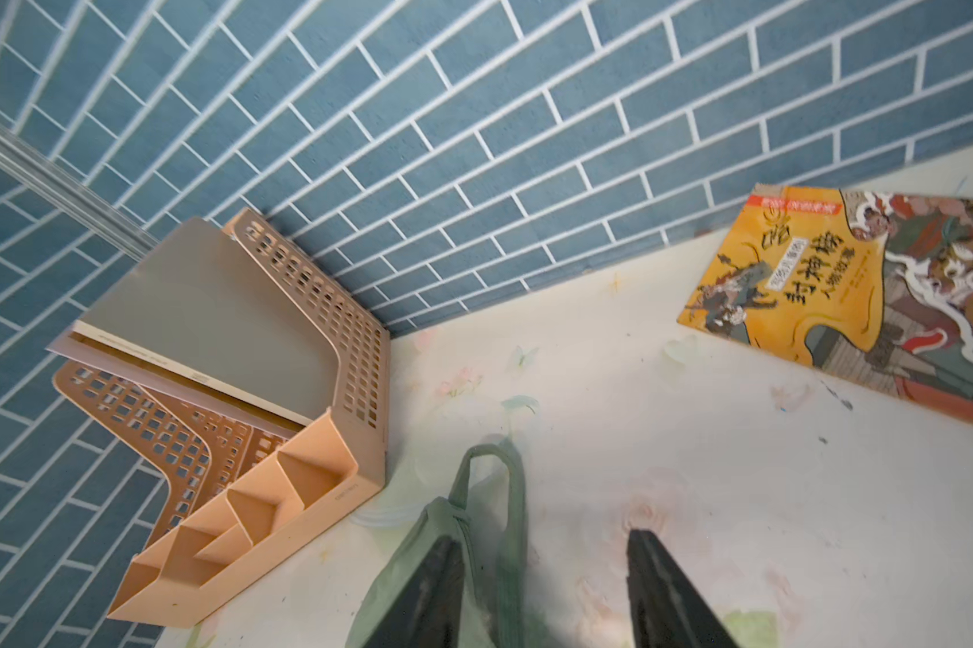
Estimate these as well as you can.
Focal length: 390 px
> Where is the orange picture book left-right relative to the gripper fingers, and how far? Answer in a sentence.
I'd say 27.1 cm to the right.
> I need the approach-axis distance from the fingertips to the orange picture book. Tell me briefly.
22.8 cm or so.
